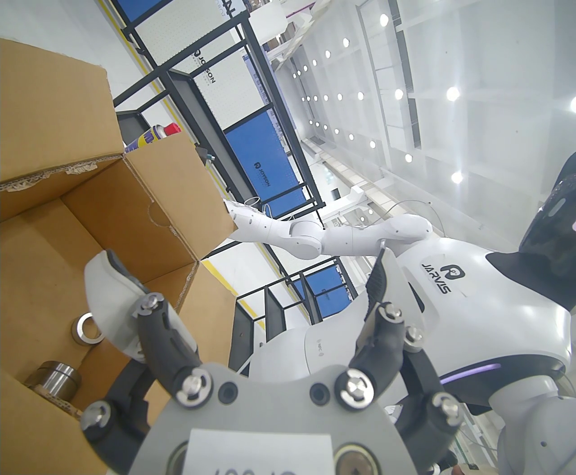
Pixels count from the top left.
Input: How far from pixel (460, 109) is pixel (48, 294)? Use mm. Tell me briefly.
Output: The real-world distance between pixel (48, 294) and pixel (460, 109) is approximately 5965mm.
Input: Estimate depth: pixel (442, 73). Use mm. Tell me briefly.
Output: Measured from the camera, pixel (442, 73) is 3892mm away.
Input: farther from camera: pixel (48, 294) or pixel (94, 173)? Tell me briefly.
Output: Of pixel (48, 294) and pixel (94, 173), the camera is farther from pixel (94, 173).
Input: Compute the depth of pixel (396, 134) in camera coordinates. Use mm. Tell me briefly.
Output: Looking through the camera, pixel (396, 134) is about 5398mm away.
Input: Using depth, how far is pixel (263, 54) from pixel (129, 296)? Use mm. Tell me briefly.
Output: The straight-line distance between pixel (263, 54) and pixel (129, 296) is 920mm.
Input: the depth at pixel (460, 109)? Use mm. Tell me briefly.
Output: From where the picture was taken, pixel (460, 109) is about 3922mm away.
